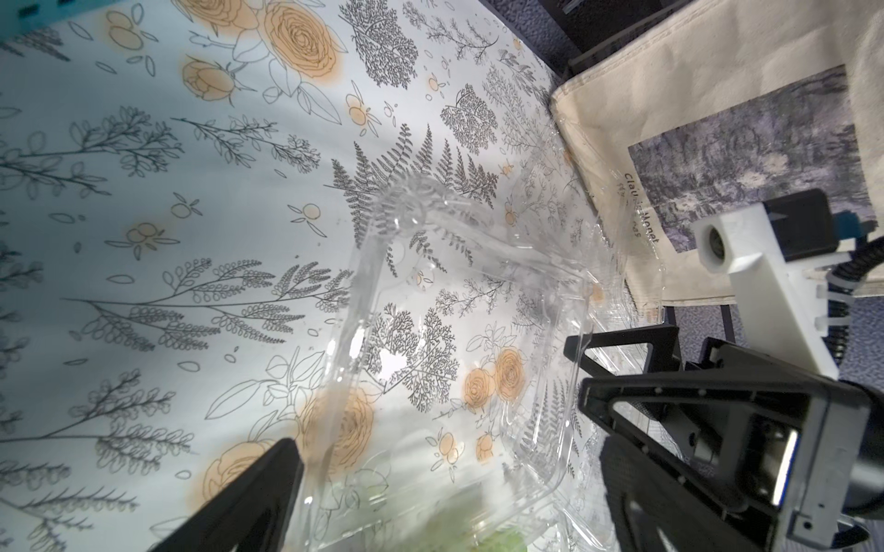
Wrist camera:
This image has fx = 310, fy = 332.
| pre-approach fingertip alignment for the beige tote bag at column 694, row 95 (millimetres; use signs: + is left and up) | (-246, +97) |
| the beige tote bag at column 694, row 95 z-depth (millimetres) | 307 |
